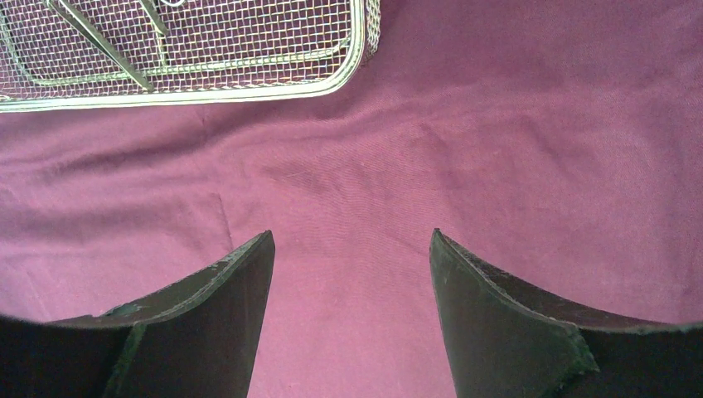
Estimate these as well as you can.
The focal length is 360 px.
hand lateral shift for the cloth at (508,133):
Right by 9 centimetres.
